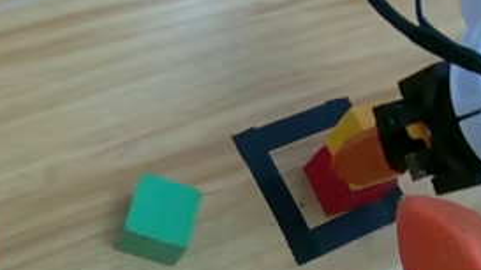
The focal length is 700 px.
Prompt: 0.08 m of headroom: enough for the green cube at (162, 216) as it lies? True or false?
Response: true

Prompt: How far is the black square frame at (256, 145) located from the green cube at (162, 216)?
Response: Roughly 0.114 m in a straight line.

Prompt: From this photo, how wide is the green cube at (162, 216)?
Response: My estimate is 0.039 m.

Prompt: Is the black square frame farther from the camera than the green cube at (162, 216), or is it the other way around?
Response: The black square frame is the farther one.

